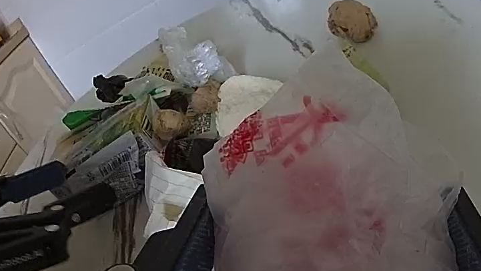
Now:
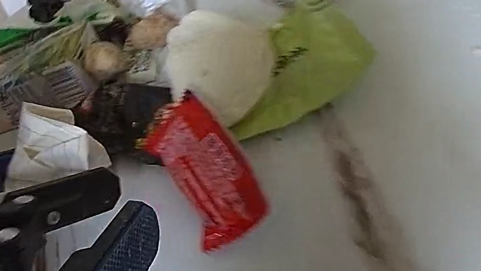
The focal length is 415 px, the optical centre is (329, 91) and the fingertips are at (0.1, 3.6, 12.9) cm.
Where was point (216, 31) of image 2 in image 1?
[254, 92]
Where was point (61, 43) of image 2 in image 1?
[128, 118]
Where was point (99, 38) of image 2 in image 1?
[162, 108]
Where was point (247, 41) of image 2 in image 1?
[284, 95]
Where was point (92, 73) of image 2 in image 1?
[160, 136]
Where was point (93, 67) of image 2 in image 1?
[162, 128]
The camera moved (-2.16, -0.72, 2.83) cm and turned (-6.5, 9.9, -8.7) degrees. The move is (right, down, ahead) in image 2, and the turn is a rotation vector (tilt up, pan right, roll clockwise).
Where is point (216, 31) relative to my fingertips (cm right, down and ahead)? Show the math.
In image 1: (254, 92)
Lens distortion: too large to triangulate
Depth by eye ≈ 19.0 cm
Right of the camera ≈ -5.4 cm
Down from the camera ≈ -2.8 cm
From the fingertips = (right, down, depth) - fingertips = (-5.4, -2.8, 19.0) - (0.1, 3.6, 12.9) = (-5.5, -6.4, 6.1) cm
Between the fingers? no
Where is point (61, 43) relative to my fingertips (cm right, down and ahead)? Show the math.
In image 1: (128, 118)
Lens distortion: too large to triangulate
Depth by eye ≈ 22.0 cm
Right of the camera ≈ -16.9 cm
Down from the camera ≈ -3.0 cm
From the fingertips = (right, down, depth) - fingertips = (-16.9, -3.0, 22.0) - (0.1, 3.6, 12.9) = (-17.0, -6.6, 9.1) cm
Between the fingers? no
